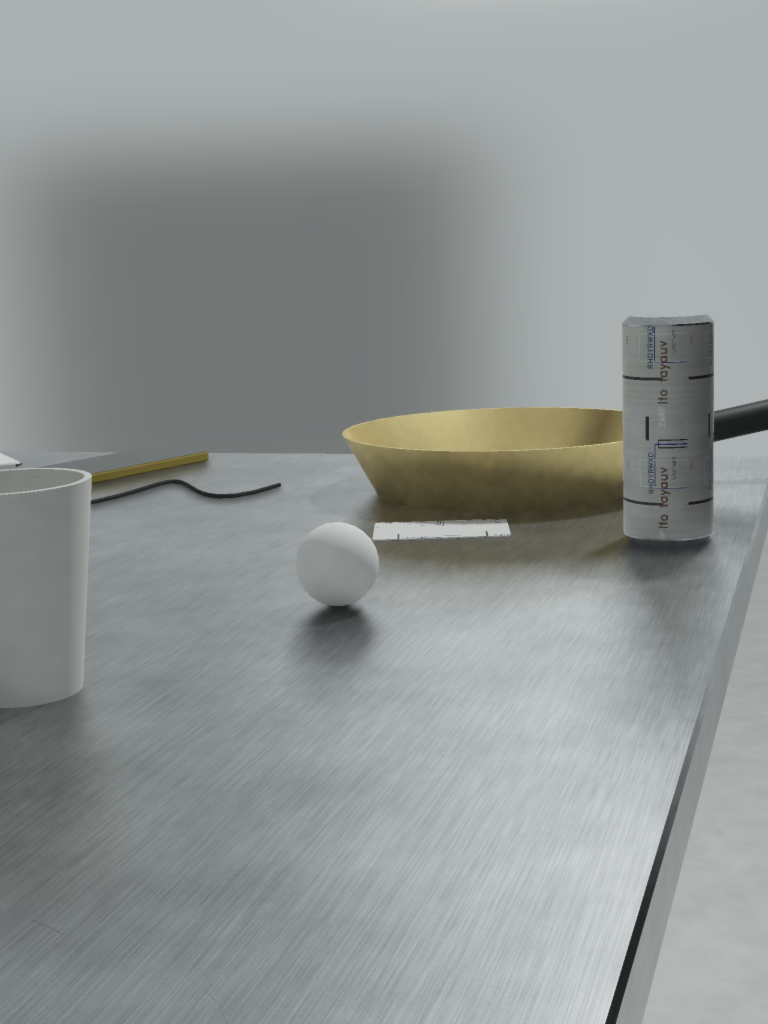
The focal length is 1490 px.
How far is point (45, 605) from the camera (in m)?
0.609
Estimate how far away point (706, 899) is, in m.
2.013
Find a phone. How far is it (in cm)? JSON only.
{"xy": [134, 462], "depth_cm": 123.5}
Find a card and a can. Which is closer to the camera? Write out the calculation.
Card: pixel (441, 529), depth ≈ 94.5 cm
Can: pixel (668, 428), depth ≈ 85.7 cm
Comparison: 85.7 < 94.5
Closer: can
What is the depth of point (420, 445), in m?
1.170
